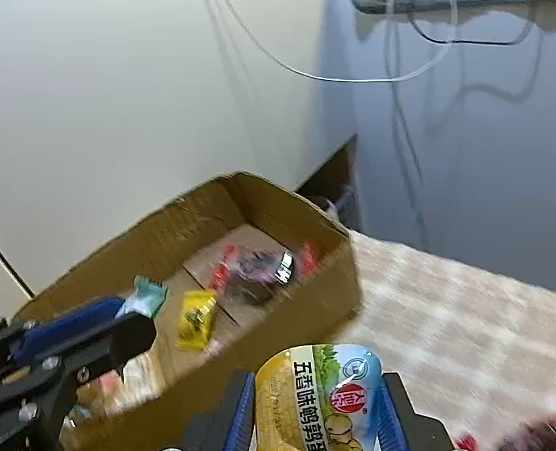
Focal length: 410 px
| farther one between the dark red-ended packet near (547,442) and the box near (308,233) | The box |
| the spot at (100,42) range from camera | 35.8 cm |
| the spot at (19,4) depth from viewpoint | 27.6 cm |
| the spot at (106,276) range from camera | 33.5 cm |
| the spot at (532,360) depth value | 21.3 cm |
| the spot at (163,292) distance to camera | 17.0 cm |
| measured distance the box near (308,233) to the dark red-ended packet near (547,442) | 21.9 cm |
